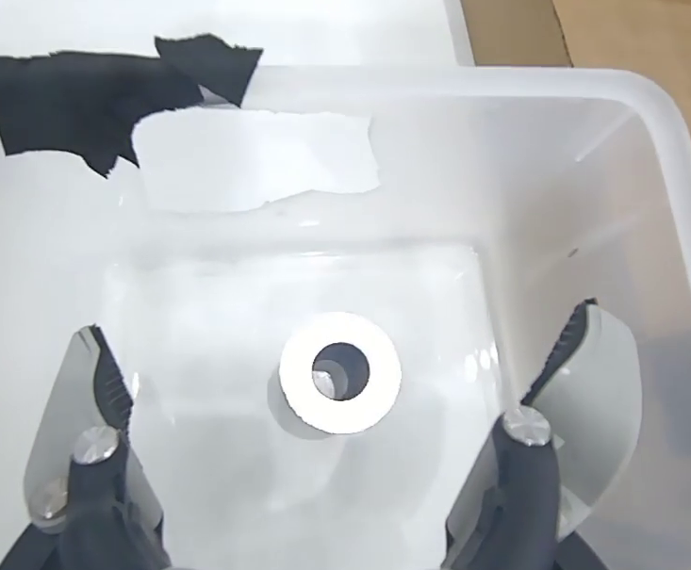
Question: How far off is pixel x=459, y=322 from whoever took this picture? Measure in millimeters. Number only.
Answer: 202

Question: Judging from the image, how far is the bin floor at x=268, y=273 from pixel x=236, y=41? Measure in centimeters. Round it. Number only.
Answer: 12

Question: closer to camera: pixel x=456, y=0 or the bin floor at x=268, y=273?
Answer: bin floor at x=268, y=273

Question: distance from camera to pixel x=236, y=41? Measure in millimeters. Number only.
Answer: 230

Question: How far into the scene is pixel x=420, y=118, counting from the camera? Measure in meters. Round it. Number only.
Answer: 0.13

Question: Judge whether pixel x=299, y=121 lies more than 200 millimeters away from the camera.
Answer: no

